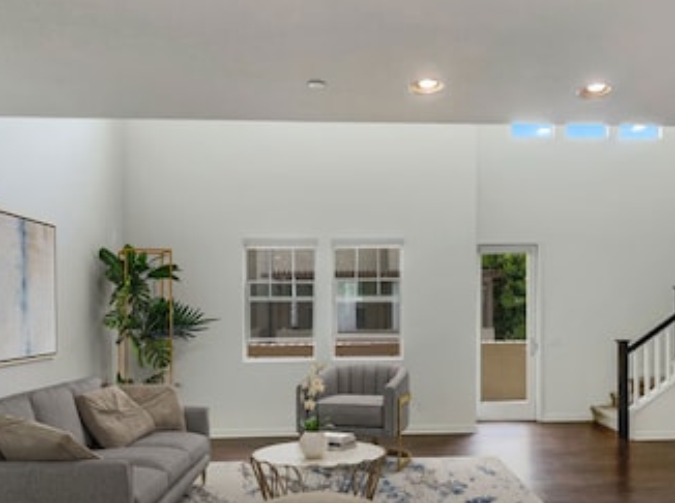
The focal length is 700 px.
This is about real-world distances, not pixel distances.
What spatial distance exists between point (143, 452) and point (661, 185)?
6993 millimetres

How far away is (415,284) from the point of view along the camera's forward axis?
774 cm

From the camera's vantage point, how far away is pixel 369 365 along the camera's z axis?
7.04 m

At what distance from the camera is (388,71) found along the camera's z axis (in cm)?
319

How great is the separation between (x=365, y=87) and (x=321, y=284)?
4.56 m

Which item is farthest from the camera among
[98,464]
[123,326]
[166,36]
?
[123,326]

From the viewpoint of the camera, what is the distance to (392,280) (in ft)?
25.7

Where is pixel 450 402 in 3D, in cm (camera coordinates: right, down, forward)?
(126, 169, 760)

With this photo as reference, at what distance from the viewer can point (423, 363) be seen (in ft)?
25.1

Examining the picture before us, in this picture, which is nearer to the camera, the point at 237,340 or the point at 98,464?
the point at 98,464

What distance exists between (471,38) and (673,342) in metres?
6.08

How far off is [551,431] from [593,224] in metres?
2.64

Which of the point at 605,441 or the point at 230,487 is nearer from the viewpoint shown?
the point at 230,487

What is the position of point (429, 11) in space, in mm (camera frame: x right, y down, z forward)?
(327, -825, 2559)

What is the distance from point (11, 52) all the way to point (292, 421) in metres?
5.34

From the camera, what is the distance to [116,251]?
750 centimetres

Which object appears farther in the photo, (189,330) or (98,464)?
(189,330)

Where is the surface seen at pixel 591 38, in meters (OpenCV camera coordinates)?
(0.98, -0.81, 2.78)

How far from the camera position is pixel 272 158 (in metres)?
7.88

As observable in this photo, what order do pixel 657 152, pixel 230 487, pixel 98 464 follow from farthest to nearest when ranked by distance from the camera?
pixel 657 152, pixel 230 487, pixel 98 464

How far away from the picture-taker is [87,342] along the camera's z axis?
660 cm

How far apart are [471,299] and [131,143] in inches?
159

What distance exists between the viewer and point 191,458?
460 centimetres
